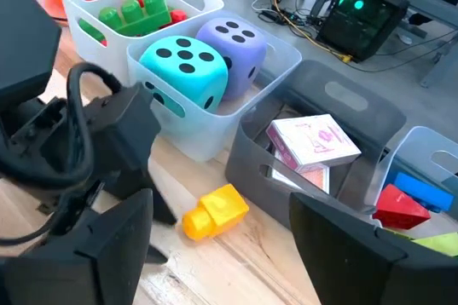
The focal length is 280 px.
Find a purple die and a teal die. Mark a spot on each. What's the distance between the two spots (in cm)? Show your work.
Purple die: at (234, 43), depth ≈ 33.0 cm
Teal die: at (182, 72), depth ≈ 27.7 cm
Difference across the image ≈ 7.8 cm
Depth difference = 33.0 - 27.7 = 5.3 cm
Distance = √(difference across the image² + depth difference²) = √(7.8² + 5.3²) = 9.4 cm
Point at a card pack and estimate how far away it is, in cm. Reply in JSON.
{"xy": [315, 140], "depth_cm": 32.1}
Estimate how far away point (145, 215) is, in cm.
9.4
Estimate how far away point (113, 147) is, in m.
0.162
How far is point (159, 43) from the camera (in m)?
0.297
